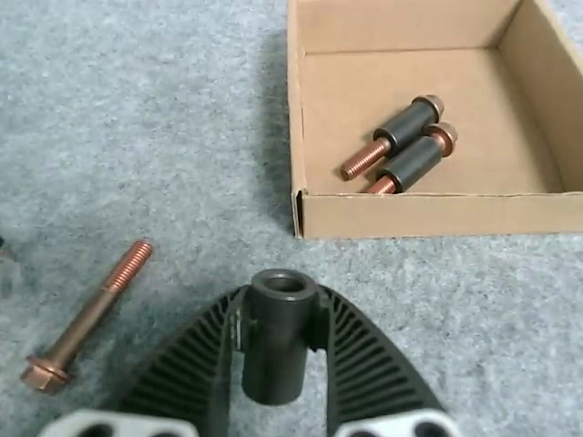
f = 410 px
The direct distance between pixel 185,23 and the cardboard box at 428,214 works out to 24 centimetres.
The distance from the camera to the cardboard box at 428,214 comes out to 19 centimetres.
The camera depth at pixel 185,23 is 31 centimetres.
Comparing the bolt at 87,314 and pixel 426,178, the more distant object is pixel 426,178.
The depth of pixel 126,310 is 18 centimetres.
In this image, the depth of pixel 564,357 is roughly 17 centimetres.
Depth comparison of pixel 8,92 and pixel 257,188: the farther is pixel 8,92.
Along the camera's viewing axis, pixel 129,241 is 20 centimetres out.
